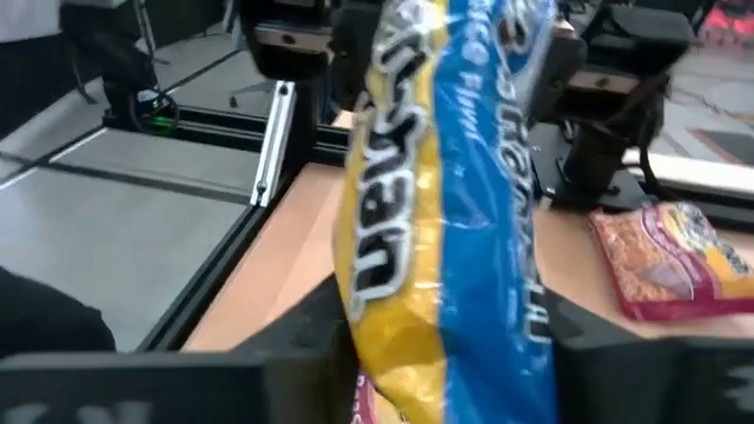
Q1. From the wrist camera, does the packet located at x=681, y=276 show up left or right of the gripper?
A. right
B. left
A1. A

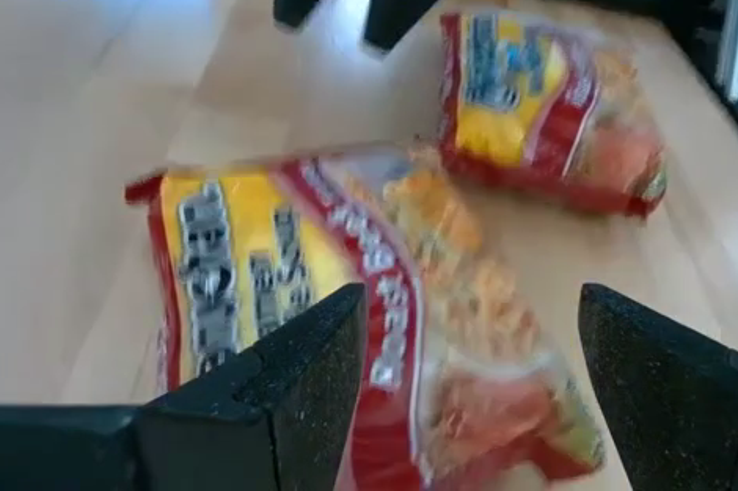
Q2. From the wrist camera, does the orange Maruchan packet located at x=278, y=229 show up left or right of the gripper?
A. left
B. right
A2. A

